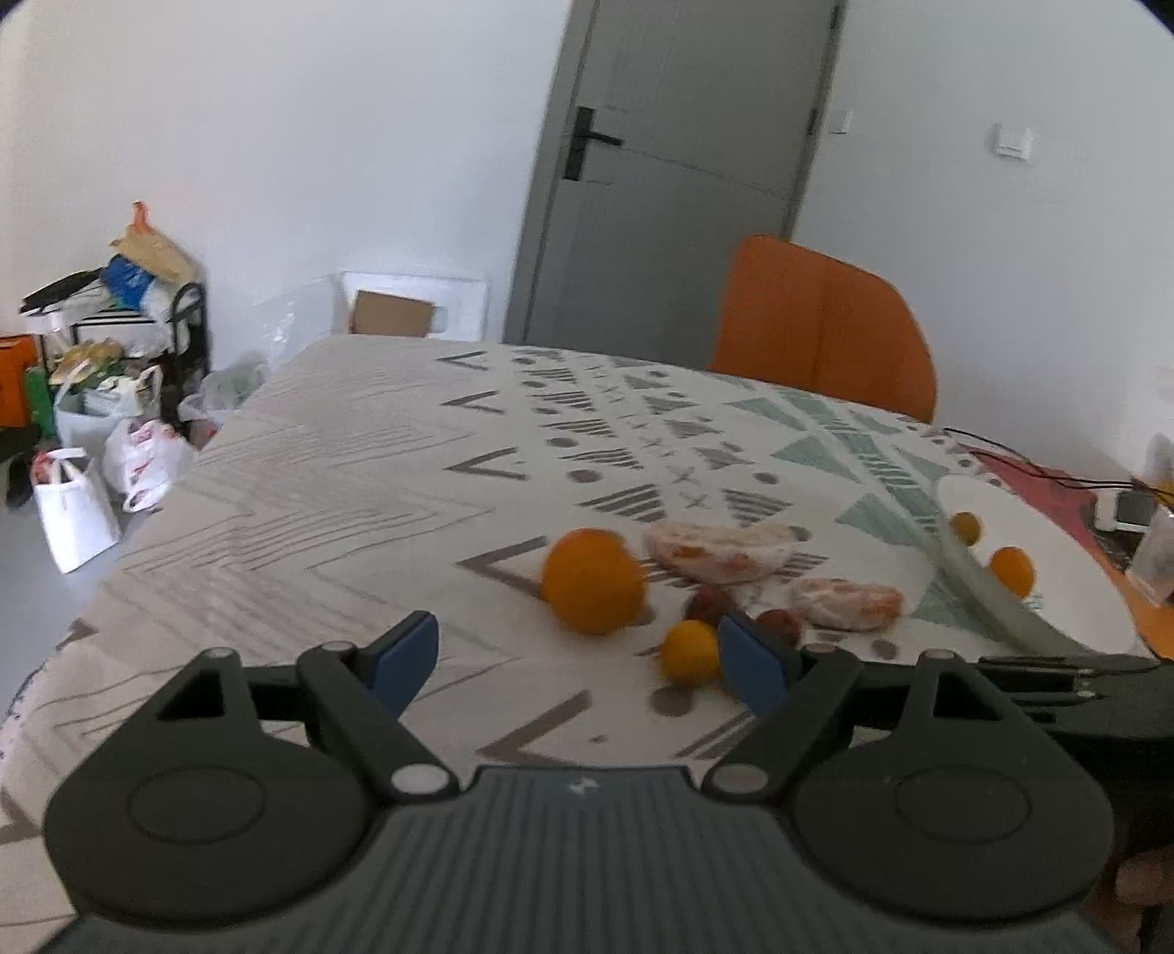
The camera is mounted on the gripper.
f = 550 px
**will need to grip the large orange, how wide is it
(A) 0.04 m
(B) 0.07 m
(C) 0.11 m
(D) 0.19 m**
A

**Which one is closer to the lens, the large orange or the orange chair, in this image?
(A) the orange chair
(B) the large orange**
B

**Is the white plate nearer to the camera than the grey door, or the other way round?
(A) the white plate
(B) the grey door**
A

